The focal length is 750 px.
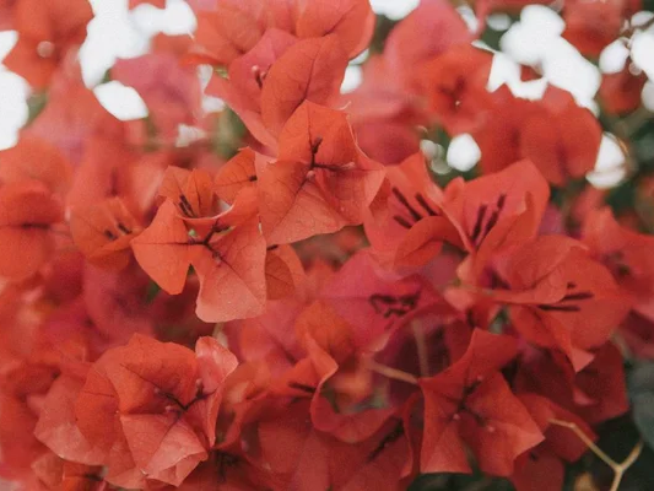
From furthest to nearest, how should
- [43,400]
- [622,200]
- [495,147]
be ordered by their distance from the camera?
[622,200] → [495,147] → [43,400]

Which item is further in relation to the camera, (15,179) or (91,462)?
(15,179)

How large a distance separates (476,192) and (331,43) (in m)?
0.12

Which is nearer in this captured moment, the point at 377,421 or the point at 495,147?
the point at 377,421

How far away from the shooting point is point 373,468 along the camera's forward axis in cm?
41

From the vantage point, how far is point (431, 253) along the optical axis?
41 centimetres

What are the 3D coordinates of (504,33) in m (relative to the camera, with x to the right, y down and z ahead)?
(0.16, -0.19, 0.66)

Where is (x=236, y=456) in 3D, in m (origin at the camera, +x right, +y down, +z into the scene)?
(-0.05, 0.11, 0.39)

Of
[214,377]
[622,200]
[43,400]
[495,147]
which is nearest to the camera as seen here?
[214,377]

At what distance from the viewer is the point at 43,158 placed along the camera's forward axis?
469 millimetres

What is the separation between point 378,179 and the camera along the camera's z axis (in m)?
0.35

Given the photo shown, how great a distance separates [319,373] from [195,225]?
0.10m

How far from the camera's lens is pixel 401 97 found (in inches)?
21.9

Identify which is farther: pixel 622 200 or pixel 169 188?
pixel 622 200

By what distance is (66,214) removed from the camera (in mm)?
453

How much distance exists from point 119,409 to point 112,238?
0.32ft

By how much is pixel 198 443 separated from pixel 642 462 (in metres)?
0.32

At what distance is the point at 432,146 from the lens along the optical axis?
637 mm

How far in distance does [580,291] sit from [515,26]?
1.06 ft

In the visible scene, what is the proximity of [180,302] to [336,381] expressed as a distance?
11 centimetres

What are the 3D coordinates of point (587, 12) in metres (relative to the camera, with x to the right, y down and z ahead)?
(0.20, -0.18, 0.58)

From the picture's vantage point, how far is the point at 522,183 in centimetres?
42

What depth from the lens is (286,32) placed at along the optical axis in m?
0.39
